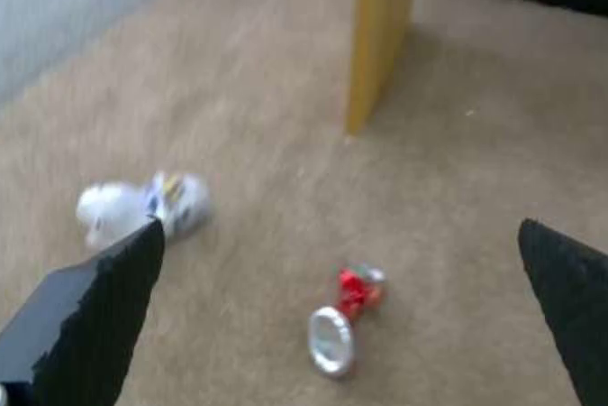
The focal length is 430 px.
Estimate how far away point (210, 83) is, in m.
0.773
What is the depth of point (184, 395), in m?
0.421
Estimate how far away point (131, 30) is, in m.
0.890
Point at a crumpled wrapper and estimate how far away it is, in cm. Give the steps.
Pixel: (137, 203)
Endpoints: (77, 218), (210, 199)
Size in pixels = sqrt((210 - 77)^2 + (218 - 199)^2) = 134 px
Physical size ≈ 15.3 cm
Depth = focal length * physical size / size in pixels = 430 * 15.3 / 134 = 49.1 cm
